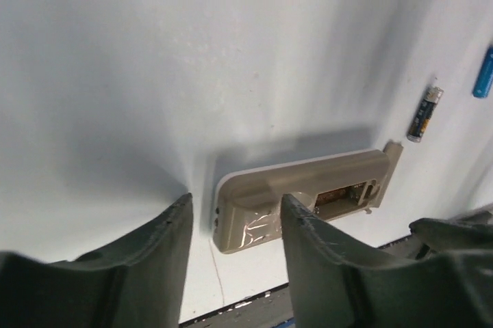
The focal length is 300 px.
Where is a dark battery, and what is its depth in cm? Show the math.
Position in the image: (424, 113)
Edge pixels: (411, 141), (436, 87)
Size in the image = √((436 - 411)² + (141 - 87)²) = 60 px
Real size ≈ 4.3 cm
Depth = focal length · real size / size in the image = 300 · 4.3 / 60 = 21.5 cm
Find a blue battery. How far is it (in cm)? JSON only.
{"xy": [487, 72], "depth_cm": 24.4}
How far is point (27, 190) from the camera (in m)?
0.109
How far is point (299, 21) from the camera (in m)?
0.135
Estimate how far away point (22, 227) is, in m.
0.115
